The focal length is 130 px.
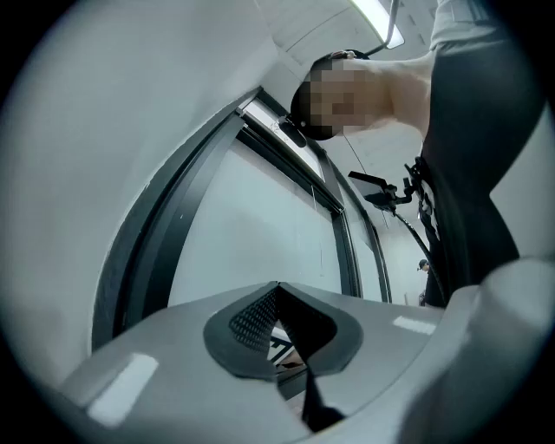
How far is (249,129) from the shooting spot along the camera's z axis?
436 mm
